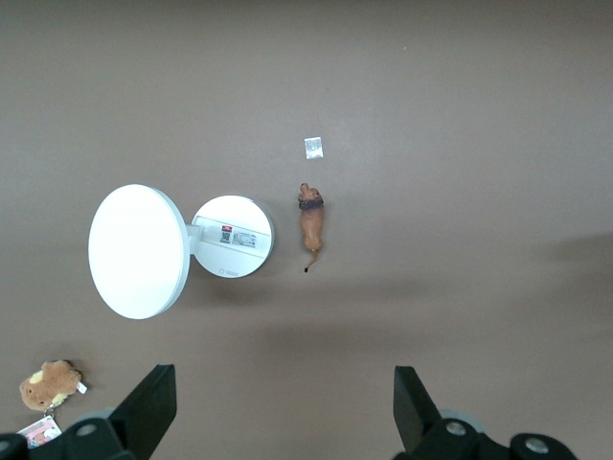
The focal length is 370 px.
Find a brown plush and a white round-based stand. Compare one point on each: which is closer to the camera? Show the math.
Brown plush: at (45, 390), depth ≈ 54.5 cm
White round-based stand: at (144, 243), depth ≈ 31.5 cm
Comparison: 31.5 < 54.5
Closer: white round-based stand
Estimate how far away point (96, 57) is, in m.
0.545
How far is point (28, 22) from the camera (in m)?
0.544
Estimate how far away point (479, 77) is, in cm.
53.1
